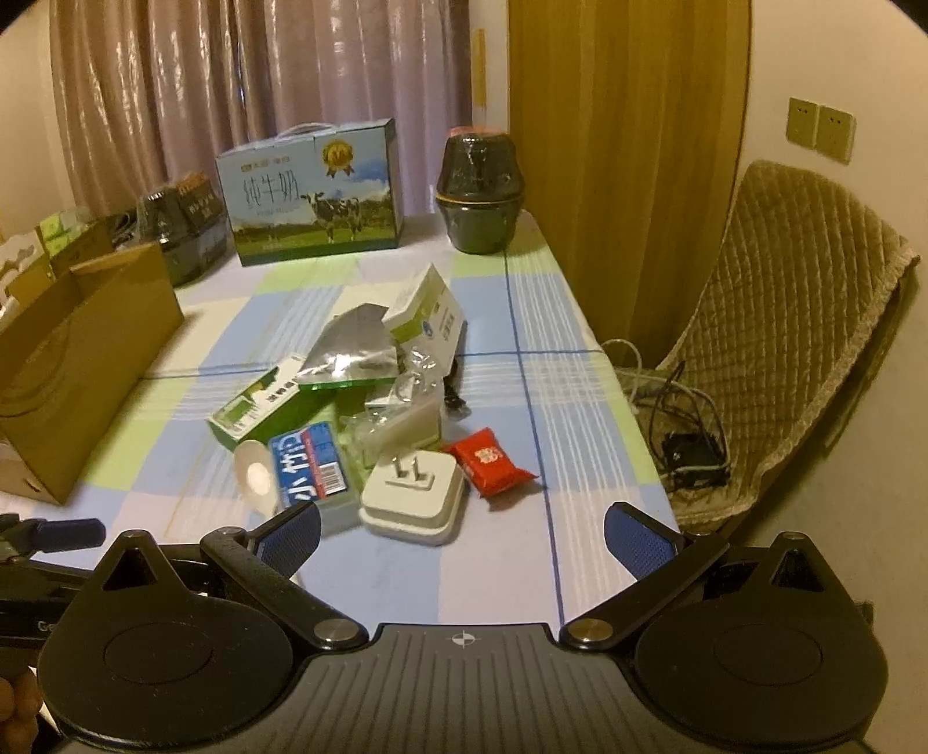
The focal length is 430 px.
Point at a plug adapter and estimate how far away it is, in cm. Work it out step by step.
Pixel: (415, 493)
Endpoints: (366, 481), (461, 506)
Span in the image = √((461 − 366)² + (506 − 481)²) = 98 px
True span ≈ 6.7 cm
Depth = focal length × true span / span in the image = 430 × 6.7 / 98 = 29.4 cm
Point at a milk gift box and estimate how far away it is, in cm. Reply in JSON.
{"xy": [314, 192], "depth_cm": 57.1}
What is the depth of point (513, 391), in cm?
39.4
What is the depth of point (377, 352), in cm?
35.2
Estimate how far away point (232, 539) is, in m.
0.083
